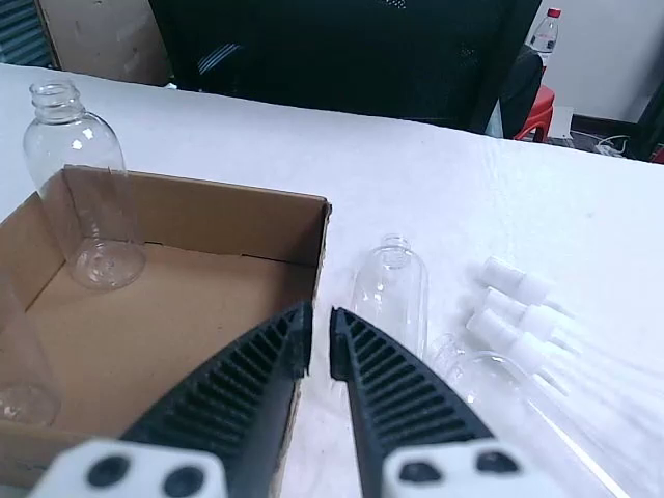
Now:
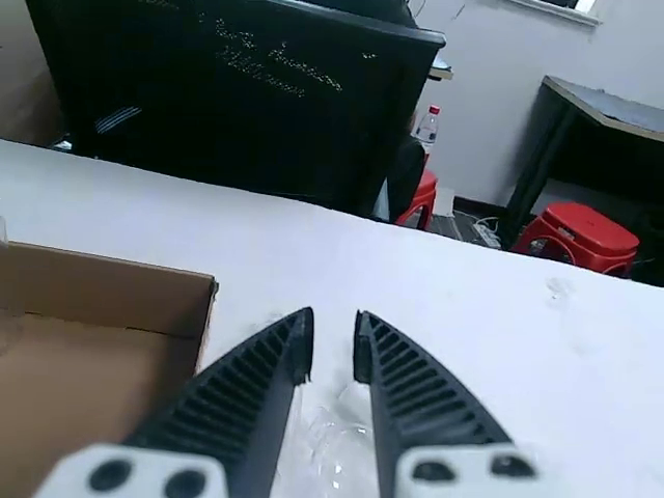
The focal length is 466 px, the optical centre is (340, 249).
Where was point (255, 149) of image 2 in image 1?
[356, 70]
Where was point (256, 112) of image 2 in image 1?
[356, 26]
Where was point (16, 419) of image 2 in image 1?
[147, 343]
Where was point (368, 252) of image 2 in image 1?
[489, 171]
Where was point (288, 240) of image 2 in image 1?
[398, 162]
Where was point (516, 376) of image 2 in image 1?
out of view
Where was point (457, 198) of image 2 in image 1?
[575, 117]
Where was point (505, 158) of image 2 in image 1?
[638, 65]
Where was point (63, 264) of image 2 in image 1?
[178, 190]
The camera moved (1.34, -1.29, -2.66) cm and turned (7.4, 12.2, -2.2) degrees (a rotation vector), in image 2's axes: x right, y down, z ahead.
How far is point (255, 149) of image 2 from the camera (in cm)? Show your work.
Same point in image 1: (356, 70)
Lens distortion: small
With the camera's turn undone = (356, 70) rotated by (-7.4, -12.2, 2.2) degrees = (263, 133)
Disparity in y = 133 − 149 = -16 px
Pixels from centre = 133 − 249 = -116 px
Depth = (focal length × move down − pixels from centre × move ahead) / disparity = (466 × (-1.29) − (-116) × (-2.66)) / (-16) = (-601.14 − 308.56) / (-16) = -909.7 / (-16) = 56.9 cm
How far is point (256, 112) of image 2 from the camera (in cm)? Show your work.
Same point in image 1: (356, 26)
Lens distortion: small
With the camera's turn undone = (356, 26) rotated by (-7.4, -12.2, 2.2) degrees = (265, 93)
Disparity in y = 93 − 112 = -19 px
Pixels from centre = 93 − 249 = -156 px
Depth = (focal length × move down − pixels from centre × move ahead) / disparity = (466 × (-1.29) − (-156) × (-2.66)) / (-19) = (-601.14 − 414.96) / (-19) = -1016.1 / (-19) = 53.5 cm
